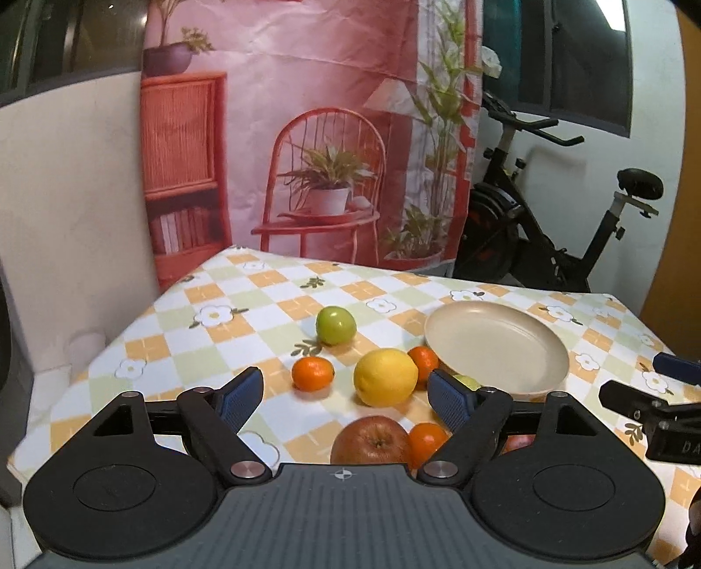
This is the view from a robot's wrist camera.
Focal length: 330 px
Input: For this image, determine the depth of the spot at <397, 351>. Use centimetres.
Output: Around 30 cm.
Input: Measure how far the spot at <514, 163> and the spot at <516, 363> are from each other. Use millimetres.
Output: Around 1253 mm.
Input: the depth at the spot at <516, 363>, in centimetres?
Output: Around 36 cm.
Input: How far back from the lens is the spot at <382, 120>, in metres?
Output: Around 0.94 m.
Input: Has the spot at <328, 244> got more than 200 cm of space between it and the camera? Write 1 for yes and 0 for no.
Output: 0
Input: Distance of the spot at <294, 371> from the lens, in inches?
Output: Around 12 in.
